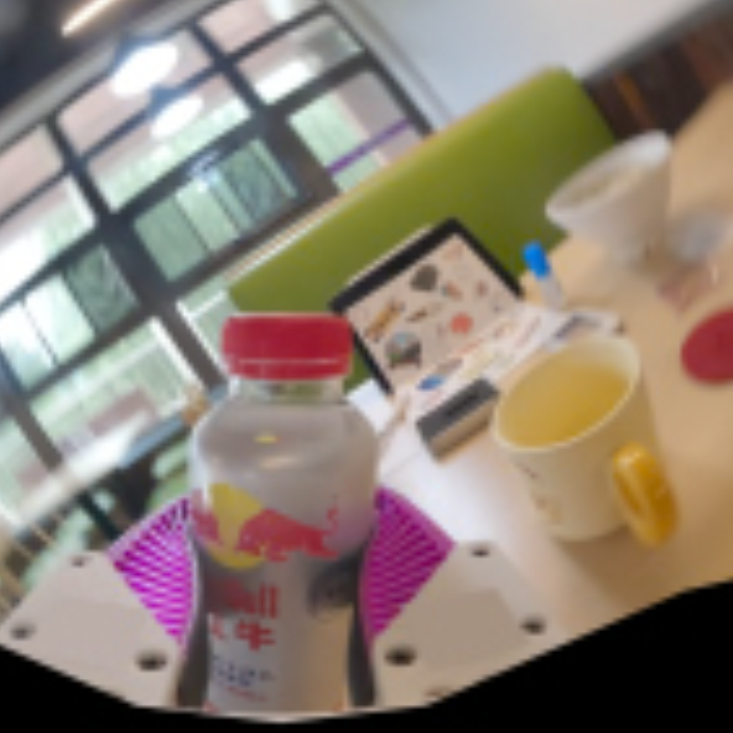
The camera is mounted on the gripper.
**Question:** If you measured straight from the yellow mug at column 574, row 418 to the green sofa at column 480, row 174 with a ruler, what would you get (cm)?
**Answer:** Roughly 115.8 centimeters.

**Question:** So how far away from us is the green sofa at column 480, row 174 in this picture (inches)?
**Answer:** It's 49.1 inches away.

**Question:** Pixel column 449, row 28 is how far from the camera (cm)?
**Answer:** Roughly 217.2 centimeters from the viewpoint.

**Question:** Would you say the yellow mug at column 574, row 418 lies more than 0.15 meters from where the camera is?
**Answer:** Yes

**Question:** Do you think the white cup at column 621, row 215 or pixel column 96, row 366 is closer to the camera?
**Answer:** I'd say the white cup at column 621, row 215.

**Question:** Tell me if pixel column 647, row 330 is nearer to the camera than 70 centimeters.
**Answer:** Yes

